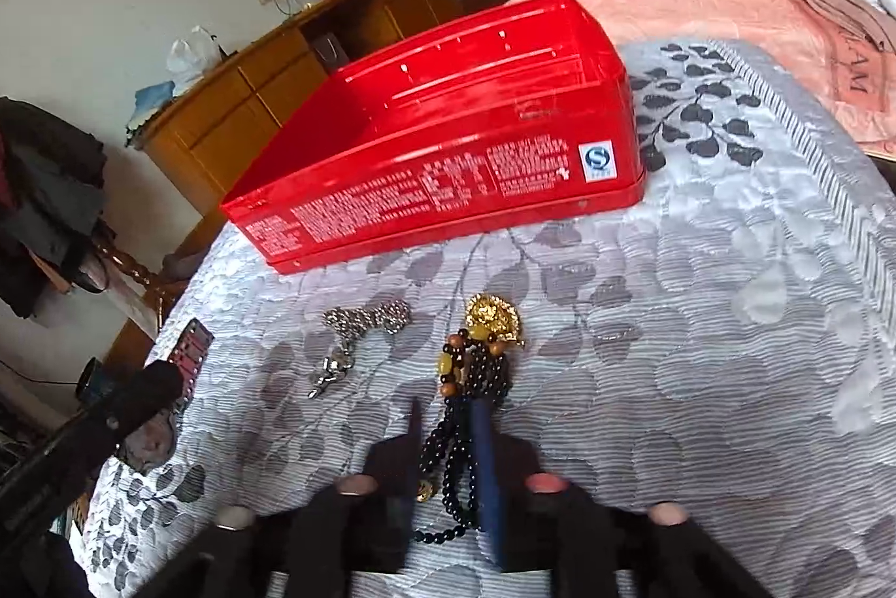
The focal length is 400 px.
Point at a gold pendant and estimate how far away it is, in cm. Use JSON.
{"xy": [486, 311], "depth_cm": 16.9}
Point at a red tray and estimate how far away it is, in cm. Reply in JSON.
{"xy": [497, 119], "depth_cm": 15.2}
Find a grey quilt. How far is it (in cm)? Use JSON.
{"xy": [747, 347], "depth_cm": 11.5}
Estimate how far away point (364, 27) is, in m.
1.882
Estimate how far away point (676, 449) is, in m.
0.108
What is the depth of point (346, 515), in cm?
6.8
